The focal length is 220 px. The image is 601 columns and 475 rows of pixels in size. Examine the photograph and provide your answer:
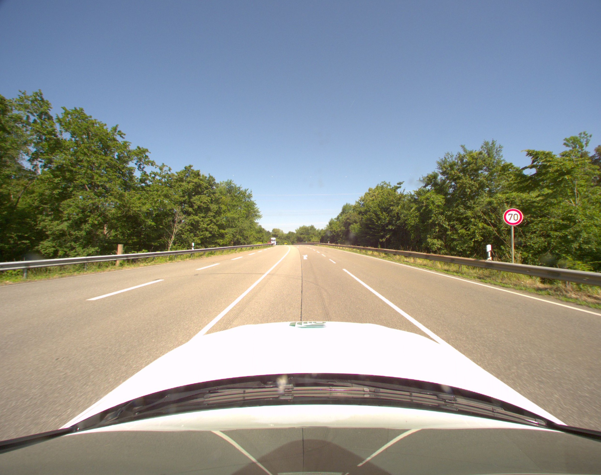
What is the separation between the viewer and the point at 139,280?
8826 millimetres

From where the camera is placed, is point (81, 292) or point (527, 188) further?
point (527, 188)

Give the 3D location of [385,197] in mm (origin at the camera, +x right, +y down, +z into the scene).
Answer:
(10768, -5087, 30104)

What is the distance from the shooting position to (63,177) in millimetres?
20615

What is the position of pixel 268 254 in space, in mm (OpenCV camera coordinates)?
(-3739, 1879, 23263)

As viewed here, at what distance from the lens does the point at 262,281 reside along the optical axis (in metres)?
8.21

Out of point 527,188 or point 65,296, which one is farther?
point 527,188

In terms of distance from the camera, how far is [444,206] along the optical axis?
17482mm

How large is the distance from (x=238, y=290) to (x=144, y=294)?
8.49ft

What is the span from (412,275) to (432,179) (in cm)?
1453

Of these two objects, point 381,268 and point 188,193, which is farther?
point 188,193

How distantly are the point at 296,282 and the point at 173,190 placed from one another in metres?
31.2

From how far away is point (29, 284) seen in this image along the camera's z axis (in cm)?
824

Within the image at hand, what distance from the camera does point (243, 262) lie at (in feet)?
49.8

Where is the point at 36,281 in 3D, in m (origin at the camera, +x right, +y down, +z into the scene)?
(-10.38, 1.72, 8.70)

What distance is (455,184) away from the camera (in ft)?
59.6

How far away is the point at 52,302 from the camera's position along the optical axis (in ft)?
18.6

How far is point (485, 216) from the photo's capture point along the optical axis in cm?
1507

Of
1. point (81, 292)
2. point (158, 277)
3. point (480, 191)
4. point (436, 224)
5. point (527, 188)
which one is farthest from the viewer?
point (436, 224)

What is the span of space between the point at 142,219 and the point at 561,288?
30.9 meters

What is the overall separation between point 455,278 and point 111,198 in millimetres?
27468

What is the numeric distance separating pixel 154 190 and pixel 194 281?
24.9 meters

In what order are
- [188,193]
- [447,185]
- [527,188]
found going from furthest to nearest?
[188,193]
[447,185]
[527,188]
